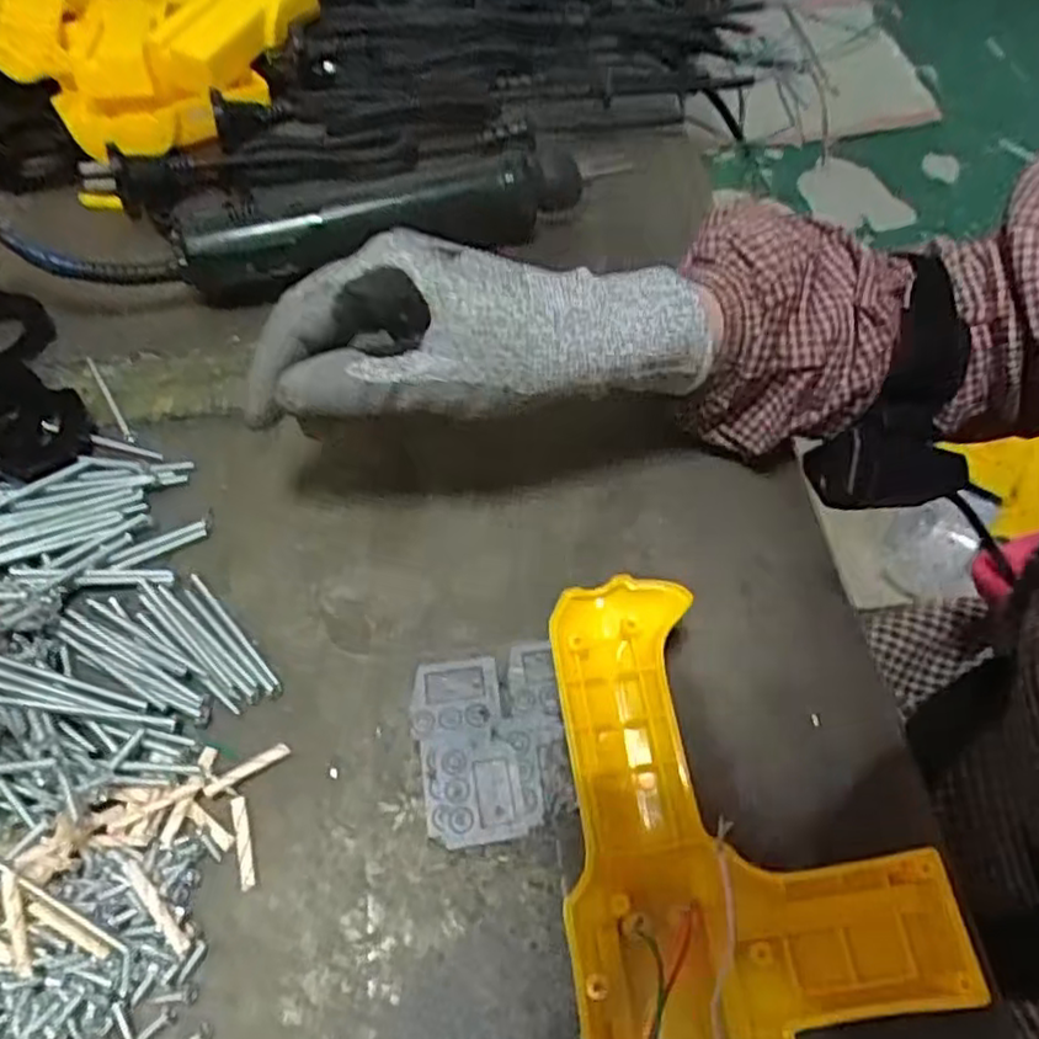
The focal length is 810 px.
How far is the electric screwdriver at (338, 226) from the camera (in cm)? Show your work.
Opposite edges: (179, 252), (626, 168)
Real span across the line of sight ~ 25.2 cm
Span in pixels = sqrt((626 - 179)**2 + (252 - 168)**2) = 455 px
Depth = focal length * real span / span in pixels = 810 * 25.2 / 455 = 44.9 cm
